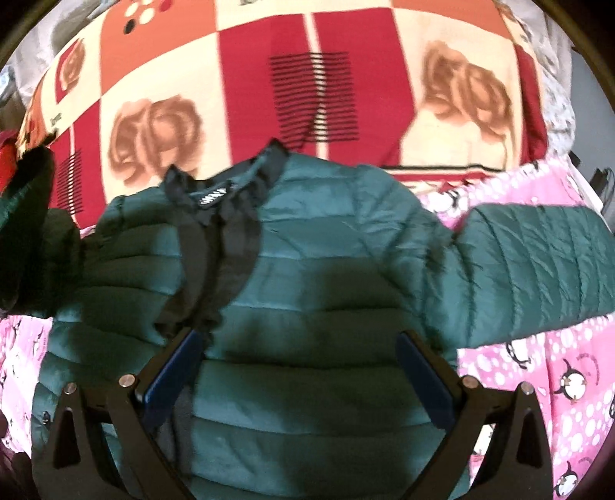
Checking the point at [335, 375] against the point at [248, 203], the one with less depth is the point at [335, 375].
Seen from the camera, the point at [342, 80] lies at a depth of 23.9 centimeters.
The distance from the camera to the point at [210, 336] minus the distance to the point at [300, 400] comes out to 3.1 centimeters.
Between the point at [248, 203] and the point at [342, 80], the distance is 20.7 centimeters.
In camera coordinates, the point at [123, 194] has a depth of 31.0 centimeters.
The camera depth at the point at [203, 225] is 24.8 centimeters.
